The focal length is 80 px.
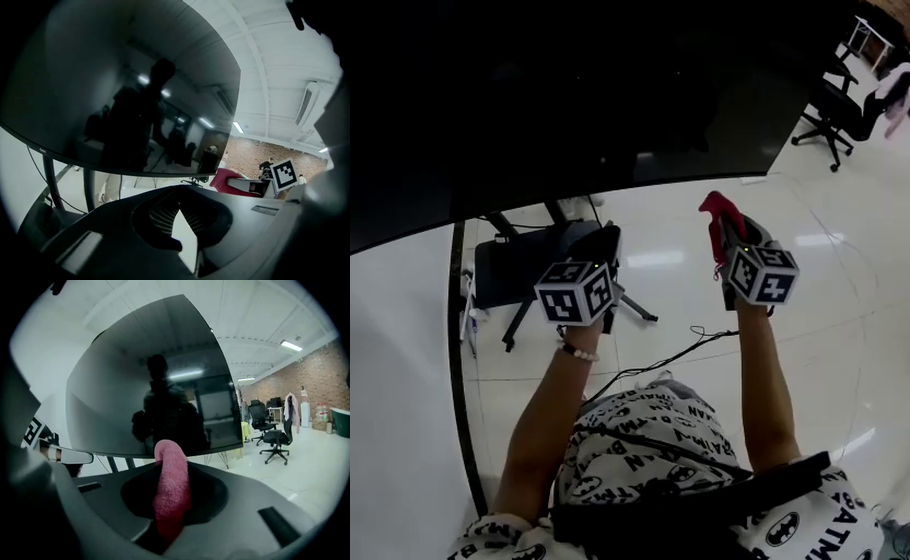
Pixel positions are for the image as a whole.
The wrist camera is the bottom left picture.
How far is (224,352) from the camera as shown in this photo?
189.7cm

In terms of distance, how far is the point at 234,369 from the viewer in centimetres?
289.2

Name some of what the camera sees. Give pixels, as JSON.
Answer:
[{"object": "cloth", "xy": [170, 482]}]

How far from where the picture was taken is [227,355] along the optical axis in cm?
207.2
